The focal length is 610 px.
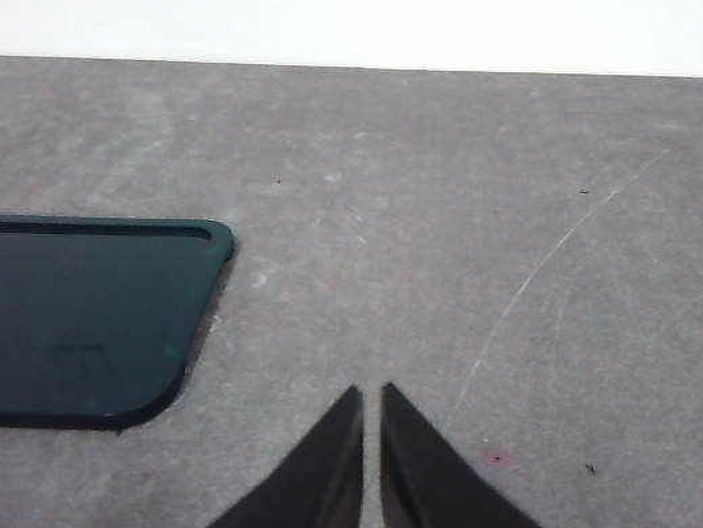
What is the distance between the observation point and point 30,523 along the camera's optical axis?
22.7 centimetres

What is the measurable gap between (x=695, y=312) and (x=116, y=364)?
301 mm

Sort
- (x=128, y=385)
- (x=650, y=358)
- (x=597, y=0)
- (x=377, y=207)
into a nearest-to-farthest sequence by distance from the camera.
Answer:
(x=128, y=385)
(x=650, y=358)
(x=377, y=207)
(x=597, y=0)

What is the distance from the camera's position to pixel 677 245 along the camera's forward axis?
389mm

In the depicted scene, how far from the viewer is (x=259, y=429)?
26.4 cm

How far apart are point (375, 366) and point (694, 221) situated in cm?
26.6

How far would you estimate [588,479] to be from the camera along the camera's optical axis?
0.797 feet

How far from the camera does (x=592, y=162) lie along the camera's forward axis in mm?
494

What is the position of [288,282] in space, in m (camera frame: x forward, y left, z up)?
(0.352, 0.036, -0.011)

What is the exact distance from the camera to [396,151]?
1.663 feet

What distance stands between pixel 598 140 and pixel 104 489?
0.47 meters

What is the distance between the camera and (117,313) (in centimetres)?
32.1

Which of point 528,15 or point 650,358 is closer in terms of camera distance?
point 650,358

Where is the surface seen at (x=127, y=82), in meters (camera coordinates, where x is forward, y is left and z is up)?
(0.638, 0.230, 0.187)

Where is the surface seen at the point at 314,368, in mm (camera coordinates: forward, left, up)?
(294, 18, -50)

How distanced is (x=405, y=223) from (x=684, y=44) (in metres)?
0.46

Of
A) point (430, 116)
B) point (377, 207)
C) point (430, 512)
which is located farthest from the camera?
point (430, 116)

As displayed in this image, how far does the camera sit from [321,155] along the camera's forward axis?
0.50 meters

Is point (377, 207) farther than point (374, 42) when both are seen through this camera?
No

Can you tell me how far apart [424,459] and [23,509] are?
20.2 centimetres

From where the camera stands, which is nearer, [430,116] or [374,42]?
[430,116]

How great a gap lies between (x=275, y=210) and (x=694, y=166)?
33.8 cm

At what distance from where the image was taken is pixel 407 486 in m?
0.09
